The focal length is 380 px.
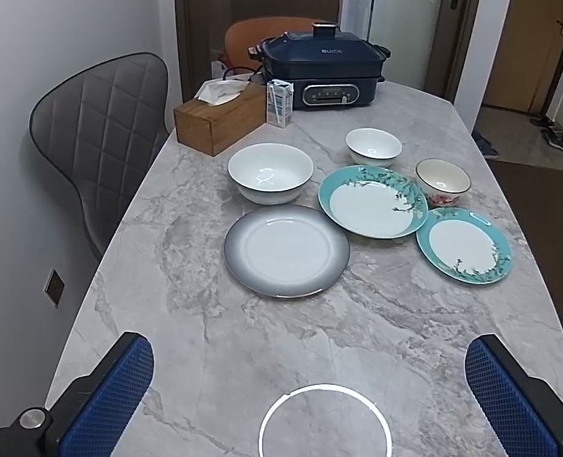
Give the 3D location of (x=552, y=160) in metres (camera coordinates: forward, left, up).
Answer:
(2.401, -2.098, 0.539)

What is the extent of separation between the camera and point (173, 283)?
0.60 meters

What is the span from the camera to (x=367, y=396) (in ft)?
1.53

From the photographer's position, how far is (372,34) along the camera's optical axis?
202.5 cm

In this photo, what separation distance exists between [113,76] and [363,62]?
2.377 ft

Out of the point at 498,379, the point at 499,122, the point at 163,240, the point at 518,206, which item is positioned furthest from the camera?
the point at 499,122

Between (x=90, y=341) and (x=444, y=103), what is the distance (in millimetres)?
1192

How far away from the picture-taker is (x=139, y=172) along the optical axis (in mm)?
1155

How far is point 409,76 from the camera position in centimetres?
216.9

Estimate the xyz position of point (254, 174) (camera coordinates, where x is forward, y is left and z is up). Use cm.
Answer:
(78.4, 5.5, 11.2)

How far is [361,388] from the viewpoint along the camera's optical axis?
0.47m

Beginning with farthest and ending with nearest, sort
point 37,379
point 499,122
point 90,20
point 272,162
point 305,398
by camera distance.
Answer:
point 499,122 > point 90,20 > point 37,379 > point 272,162 > point 305,398

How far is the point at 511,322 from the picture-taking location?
545 millimetres

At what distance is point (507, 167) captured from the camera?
7.399ft

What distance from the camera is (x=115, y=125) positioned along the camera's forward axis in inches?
40.98

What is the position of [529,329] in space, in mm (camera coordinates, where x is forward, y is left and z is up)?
(529, -415, -172)

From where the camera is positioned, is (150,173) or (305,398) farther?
(150,173)

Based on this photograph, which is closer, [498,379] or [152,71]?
[498,379]

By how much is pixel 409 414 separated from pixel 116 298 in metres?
0.48

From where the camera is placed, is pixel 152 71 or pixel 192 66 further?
pixel 192 66

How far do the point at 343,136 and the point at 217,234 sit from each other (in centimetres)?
44.7

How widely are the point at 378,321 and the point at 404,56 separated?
6.714 feet

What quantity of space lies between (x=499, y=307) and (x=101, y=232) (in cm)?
103.6
